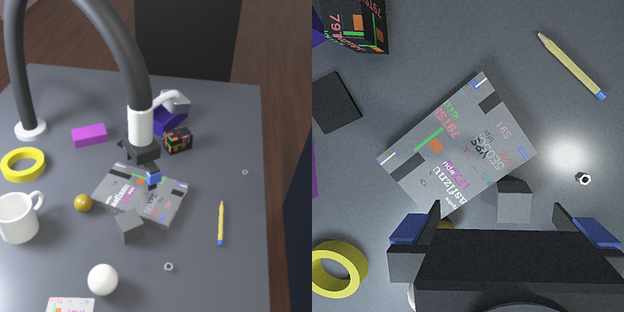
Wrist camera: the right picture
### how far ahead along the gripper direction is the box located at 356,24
The box located at 356,24 is 0.084 m ahead.

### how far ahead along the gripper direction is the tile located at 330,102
The tile located at 330,102 is 0.132 m ahead.

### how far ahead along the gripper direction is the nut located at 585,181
The nut located at 585,181 is 0.127 m ahead.

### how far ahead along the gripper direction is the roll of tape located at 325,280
The roll of tape located at 325,280 is 0.131 m ahead.

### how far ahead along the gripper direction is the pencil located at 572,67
The pencil located at 572,67 is 0.122 m ahead.

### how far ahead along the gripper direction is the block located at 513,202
The block located at 513,202 is 0.087 m ahead.

